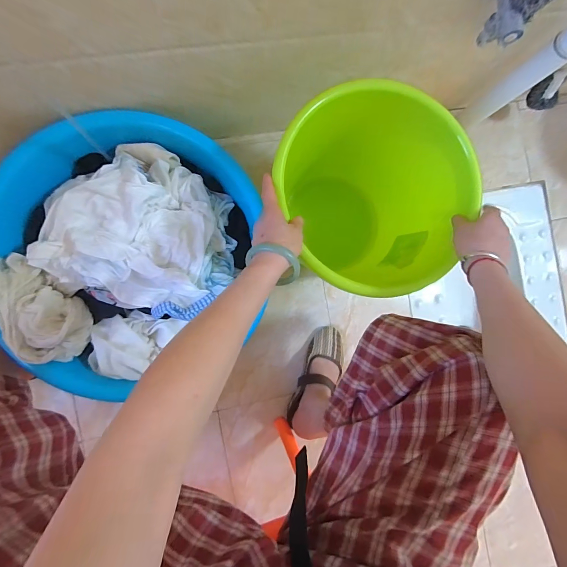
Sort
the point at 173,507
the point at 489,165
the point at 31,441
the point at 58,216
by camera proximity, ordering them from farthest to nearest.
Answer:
the point at 489,165 > the point at 58,216 > the point at 31,441 > the point at 173,507

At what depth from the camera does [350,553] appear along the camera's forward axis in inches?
15.13

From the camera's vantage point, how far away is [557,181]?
0.850 m

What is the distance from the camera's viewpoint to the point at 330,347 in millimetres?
741

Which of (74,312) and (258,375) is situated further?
(258,375)

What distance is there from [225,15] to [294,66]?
150mm

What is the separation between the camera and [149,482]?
212 millimetres

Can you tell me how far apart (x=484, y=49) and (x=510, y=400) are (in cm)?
62.0

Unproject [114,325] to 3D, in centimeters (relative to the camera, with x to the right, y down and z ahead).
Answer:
(-30.7, 7.6, 58.4)

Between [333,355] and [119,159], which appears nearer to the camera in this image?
[119,159]

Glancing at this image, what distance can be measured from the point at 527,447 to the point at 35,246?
71.5 centimetres

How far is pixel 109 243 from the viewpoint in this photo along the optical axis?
544mm

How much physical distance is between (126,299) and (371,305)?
54.9cm

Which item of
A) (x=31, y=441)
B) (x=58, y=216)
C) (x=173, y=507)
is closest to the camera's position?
(x=173, y=507)

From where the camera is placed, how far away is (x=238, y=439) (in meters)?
0.739

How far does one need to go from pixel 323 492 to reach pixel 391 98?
23.82 inches

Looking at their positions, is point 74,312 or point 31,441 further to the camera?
point 74,312

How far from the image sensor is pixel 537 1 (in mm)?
411

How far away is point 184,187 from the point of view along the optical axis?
1.922ft

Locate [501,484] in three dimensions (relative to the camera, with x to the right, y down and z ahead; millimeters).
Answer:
(239, 221, 353)

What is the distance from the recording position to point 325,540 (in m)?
0.401

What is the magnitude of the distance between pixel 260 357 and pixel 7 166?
1.889ft

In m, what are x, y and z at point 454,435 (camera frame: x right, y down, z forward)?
(0.188, 0.167, 0.355)
